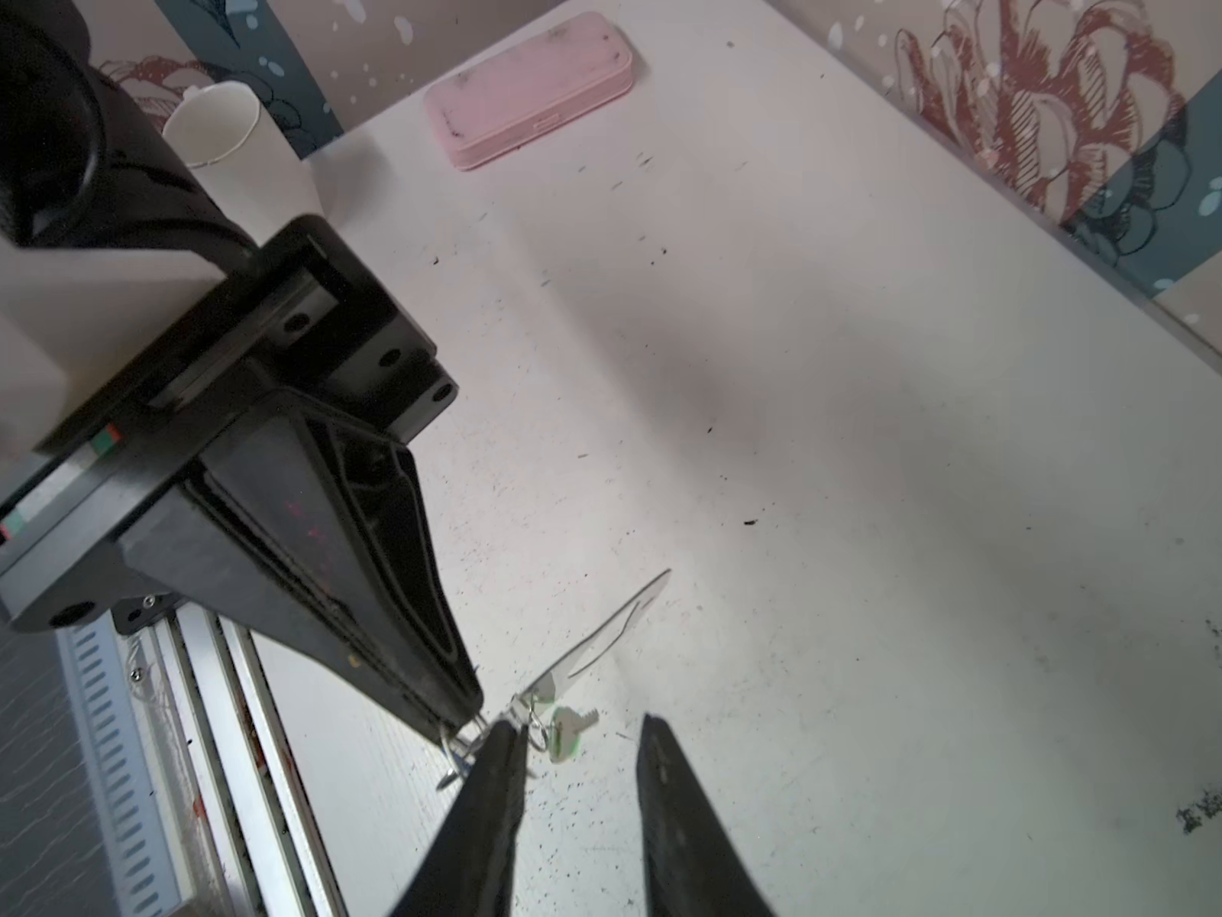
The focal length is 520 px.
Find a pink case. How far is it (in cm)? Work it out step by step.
Position in the image: (508, 100)
Edges: (437, 135), (626, 43)
Span in pixels = √((626 - 437)² + (135 - 43)²) = 210 px
Actual span ≈ 20.5 cm
Distance = focal length · actual span / span in pixels = 520 · 20.5 / 210 = 50.8 cm
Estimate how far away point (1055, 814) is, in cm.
31.0
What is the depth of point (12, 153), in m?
0.11
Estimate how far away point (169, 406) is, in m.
0.11
